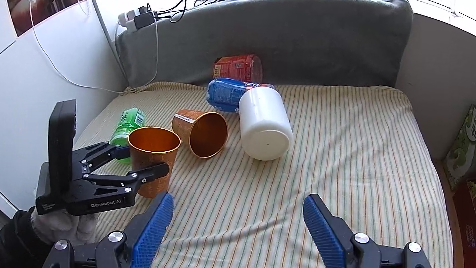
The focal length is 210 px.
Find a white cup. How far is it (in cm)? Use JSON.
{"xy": [265, 127], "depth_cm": 25.1}
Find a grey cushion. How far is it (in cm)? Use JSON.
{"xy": [330, 39], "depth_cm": 36.4}
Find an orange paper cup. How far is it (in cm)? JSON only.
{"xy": [152, 145], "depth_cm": 27.5}
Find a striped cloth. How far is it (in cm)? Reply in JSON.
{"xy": [238, 266], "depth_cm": 19.0}
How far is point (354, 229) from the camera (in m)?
0.188
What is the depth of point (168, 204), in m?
0.110
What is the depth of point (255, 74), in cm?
43.6
